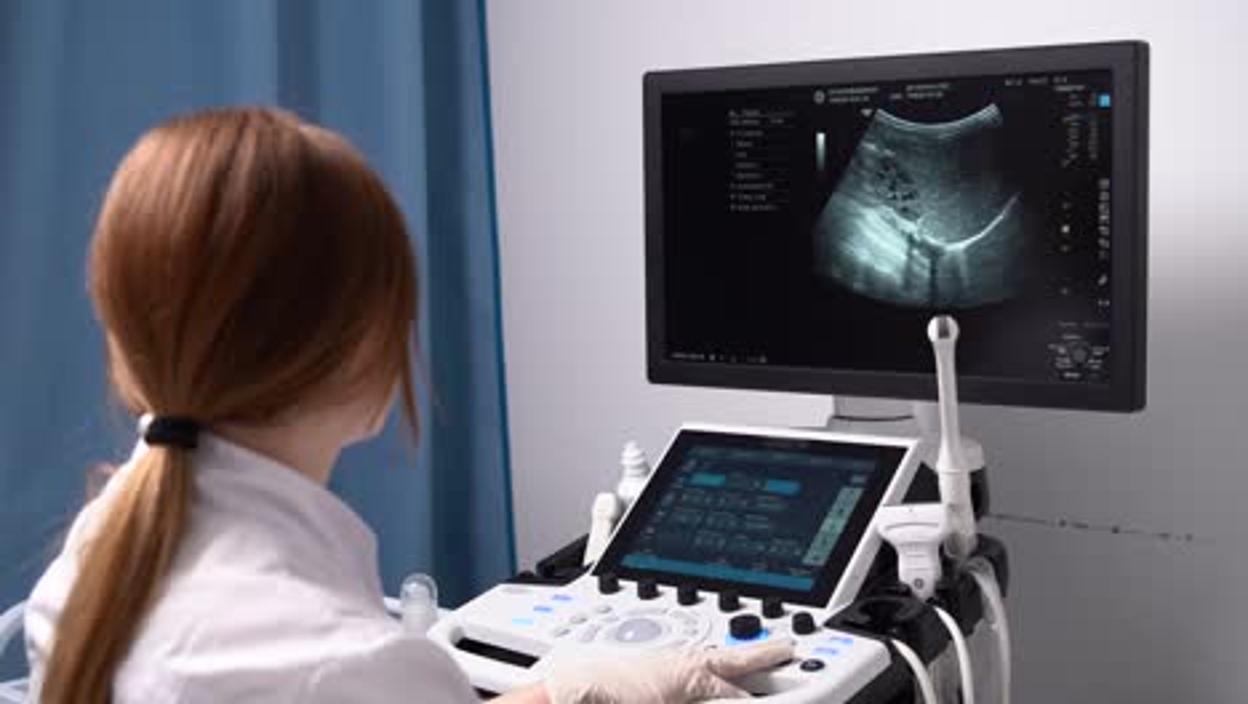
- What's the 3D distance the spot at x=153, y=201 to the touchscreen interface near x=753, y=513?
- Somewhere around 84.7 centimeters.
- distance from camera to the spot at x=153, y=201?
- The depth is 155.3 centimeters.
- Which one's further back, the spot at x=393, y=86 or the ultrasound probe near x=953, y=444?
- The spot at x=393, y=86 is farther.
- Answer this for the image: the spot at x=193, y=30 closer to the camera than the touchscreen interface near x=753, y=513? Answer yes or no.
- no
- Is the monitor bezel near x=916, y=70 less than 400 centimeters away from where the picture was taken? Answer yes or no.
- yes
